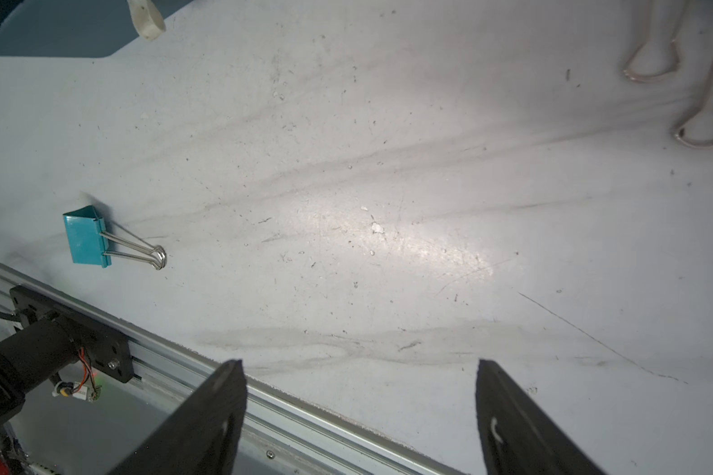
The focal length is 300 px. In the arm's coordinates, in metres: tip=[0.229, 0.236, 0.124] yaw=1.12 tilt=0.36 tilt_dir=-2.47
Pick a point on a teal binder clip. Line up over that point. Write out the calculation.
Teal binder clip: pixel (89, 239)
Spot straight below the gripper: (418, 234)
Offset right in the picture ≈ -0.307 m
Offset up in the picture ≈ -0.041 m
Picture right, in the arm's axes = (cos(yaw), sin(yaw)) = (cos(1.12), sin(1.12)) = (0.436, 0.900)
Picture up, in the arm's axes = (-sin(yaw), cos(yaw)) = (-0.900, 0.436)
Move = offset right × picture right + offset up × picture up = -0.307 × (0.436, 0.900) + (-0.041) × (-0.900, 0.436) = (-0.097, -0.294) m
Goal = tip + move = (0.229, 0.236) + (-0.097, -0.294) = (0.132, -0.058) m
Length of the move = √((-0.097)² + (-0.294)²) = 0.310 m
Lined up already (within 0.02 m)? 0.310 ≥ 0.02, so no
